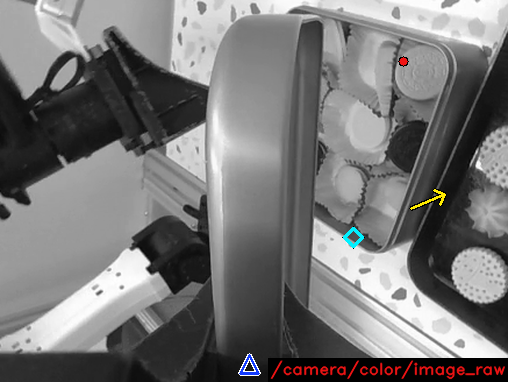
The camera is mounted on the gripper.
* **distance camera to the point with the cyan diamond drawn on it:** 43.0 centimetres
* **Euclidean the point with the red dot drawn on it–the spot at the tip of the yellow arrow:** 11.7 centimetres
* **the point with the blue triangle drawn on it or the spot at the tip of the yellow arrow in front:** The point with the blue triangle drawn on it
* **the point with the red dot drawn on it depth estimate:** 38.7 centimetres
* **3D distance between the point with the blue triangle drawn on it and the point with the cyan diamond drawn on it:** 35.8 centimetres
